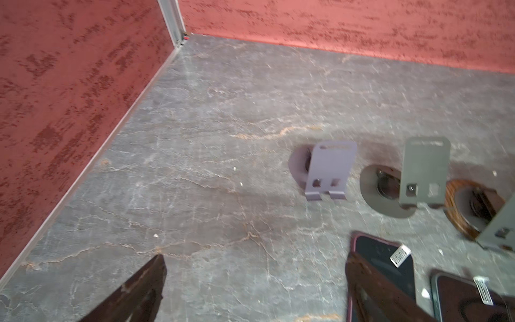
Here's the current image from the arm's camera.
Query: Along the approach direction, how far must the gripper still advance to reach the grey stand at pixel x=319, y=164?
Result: 6.0 inches.
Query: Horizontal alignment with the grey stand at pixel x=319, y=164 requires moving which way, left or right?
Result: Right.
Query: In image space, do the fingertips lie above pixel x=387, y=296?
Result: Yes.
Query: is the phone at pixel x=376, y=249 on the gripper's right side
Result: Yes.
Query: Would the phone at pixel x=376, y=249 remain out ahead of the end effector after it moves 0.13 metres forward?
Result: No.
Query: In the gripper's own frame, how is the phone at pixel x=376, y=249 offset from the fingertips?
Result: Right by 6.3 inches / down by 4.5 inches / forward by 3.9 inches.
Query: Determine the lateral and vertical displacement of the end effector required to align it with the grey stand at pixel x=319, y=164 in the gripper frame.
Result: Right by 3.5 inches / down by 1.1 inches.
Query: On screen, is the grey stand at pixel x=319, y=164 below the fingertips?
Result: No.
